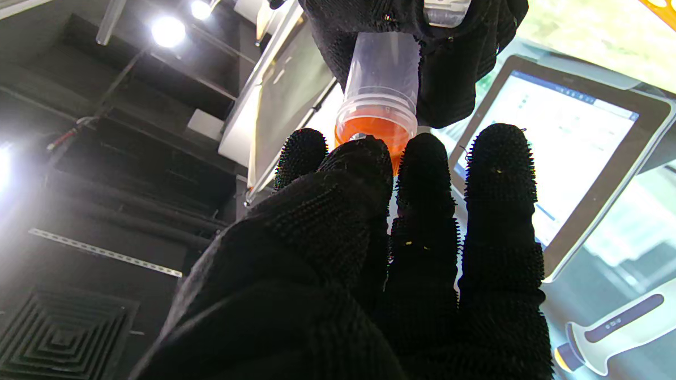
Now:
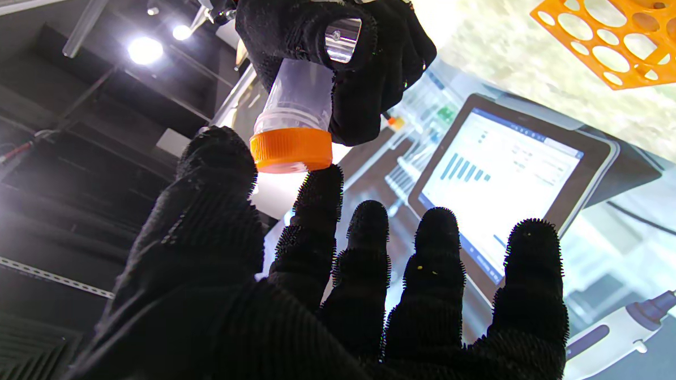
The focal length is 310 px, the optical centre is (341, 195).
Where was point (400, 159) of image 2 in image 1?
[434, 129]
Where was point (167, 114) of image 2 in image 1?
[195, 95]
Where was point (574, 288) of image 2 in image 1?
[626, 257]
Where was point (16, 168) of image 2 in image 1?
[64, 154]
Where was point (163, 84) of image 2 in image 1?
[188, 65]
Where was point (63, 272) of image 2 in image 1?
[116, 249]
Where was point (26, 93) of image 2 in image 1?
[64, 82]
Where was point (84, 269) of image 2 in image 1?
[133, 246]
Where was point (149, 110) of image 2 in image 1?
[178, 92]
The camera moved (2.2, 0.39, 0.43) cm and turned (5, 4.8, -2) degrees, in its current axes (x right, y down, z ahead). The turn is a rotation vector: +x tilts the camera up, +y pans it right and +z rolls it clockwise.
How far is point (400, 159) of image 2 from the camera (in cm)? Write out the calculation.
In image 1: (434, 129)
Lens distortion: small
Corrected for the turn = (434, 129) rotated by (-5, -4.8, 2) degrees = (407, 161)
Disparity in x = 407 - 400 = 7 px, too small to triangulate
Depth: about 97.9 cm
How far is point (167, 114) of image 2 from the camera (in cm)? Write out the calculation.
In image 1: (195, 95)
Lens distortion: small
Corrected for the turn = (195, 95) rotated by (-5, -4.8, 2) degrees = (169, 115)
Disparity in x = 169 - 167 = 2 px, too small to triangulate
Depth: about 410.4 cm
